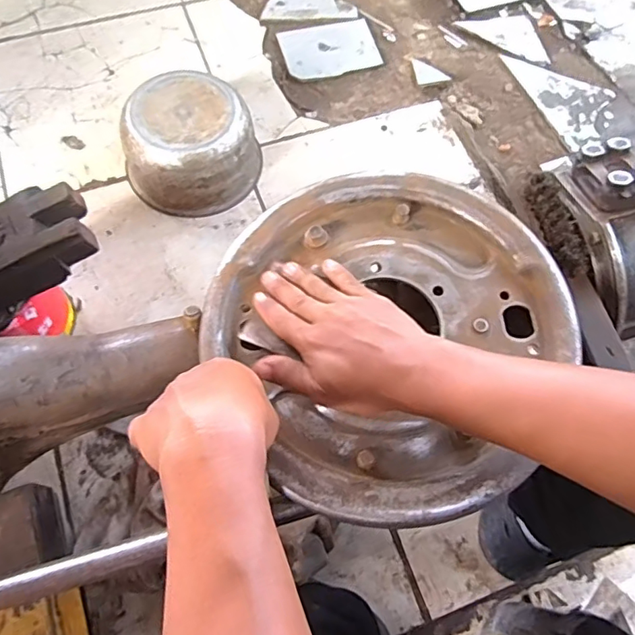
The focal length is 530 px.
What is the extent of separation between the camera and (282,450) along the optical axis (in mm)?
398

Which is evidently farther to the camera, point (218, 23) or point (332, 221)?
point (218, 23)

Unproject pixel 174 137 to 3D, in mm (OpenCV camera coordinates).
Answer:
(-220, -275, 807)

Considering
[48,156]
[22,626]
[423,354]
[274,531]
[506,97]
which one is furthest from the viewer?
[506,97]

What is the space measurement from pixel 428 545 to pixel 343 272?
0.450 meters

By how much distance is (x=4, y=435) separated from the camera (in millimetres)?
433

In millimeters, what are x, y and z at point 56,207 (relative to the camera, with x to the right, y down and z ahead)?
(-315, -132, 635)

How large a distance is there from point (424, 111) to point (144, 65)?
54.6 centimetres

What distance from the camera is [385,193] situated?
0.480 m

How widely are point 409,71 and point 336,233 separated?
2.360 ft

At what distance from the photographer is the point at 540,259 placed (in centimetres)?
44.6

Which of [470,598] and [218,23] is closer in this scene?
[470,598]

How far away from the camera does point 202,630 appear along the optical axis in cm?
22.8

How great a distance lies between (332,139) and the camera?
38.55 inches

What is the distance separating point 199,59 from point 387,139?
40.3 cm

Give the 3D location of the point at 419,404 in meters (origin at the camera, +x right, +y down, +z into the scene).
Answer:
(0.068, 0.058, 0.352)

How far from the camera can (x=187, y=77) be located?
33.62 inches

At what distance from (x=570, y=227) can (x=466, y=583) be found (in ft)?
1.592

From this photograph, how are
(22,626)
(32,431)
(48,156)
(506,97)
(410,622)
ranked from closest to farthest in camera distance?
1. (32,431)
2. (22,626)
3. (410,622)
4. (48,156)
5. (506,97)

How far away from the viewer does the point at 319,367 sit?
0.383 m

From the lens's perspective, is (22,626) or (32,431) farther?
(22,626)

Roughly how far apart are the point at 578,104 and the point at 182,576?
1.093 metres

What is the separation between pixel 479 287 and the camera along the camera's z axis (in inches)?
17.73
